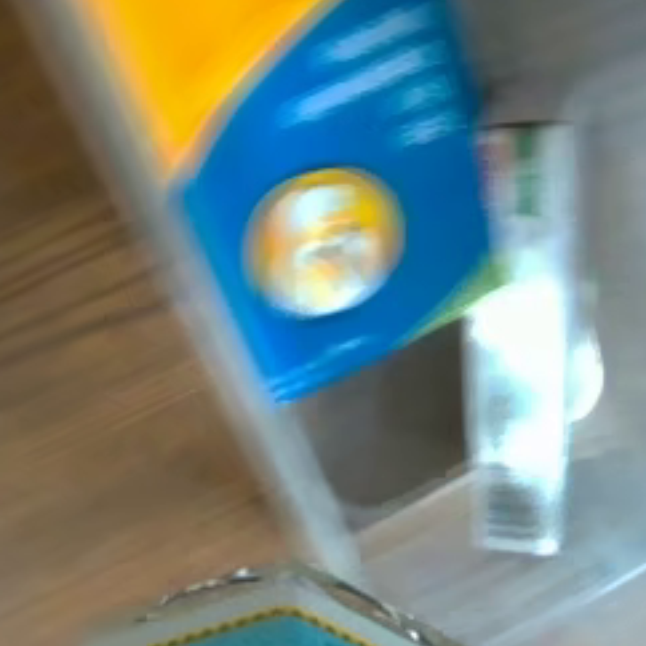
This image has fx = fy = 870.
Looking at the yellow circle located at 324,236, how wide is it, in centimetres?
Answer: About 2.9 cm.
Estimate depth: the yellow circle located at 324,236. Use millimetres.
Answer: The yellow circle located at 324,236 sits about 158 mm away.
